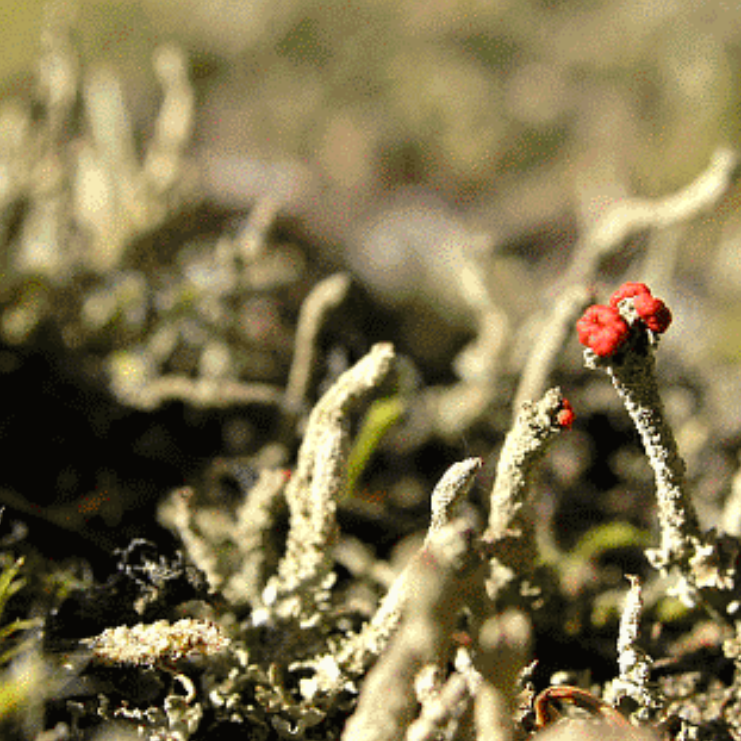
what is distance of the grey lichen stalk near 670,480 to the camera
[cm] Answer in JSON.
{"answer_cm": 9.7}
Can you tell me which is farther away, the spot at 546,420 or the spot at 577,530? Answer in JSON.
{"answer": "spot at 577,530"}
How much distance separates the camera from the spot at 427,627? [cm] Answer in JSON.
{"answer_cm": 8.9}
Distance between the spot at 546,420 and the grey lichen stalk near 670,480 please
[cm] Answer in JSON.
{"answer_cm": 1.0}
the depth at the spot at 592,594? [cm] Answer in JSON.
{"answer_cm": 11.2}
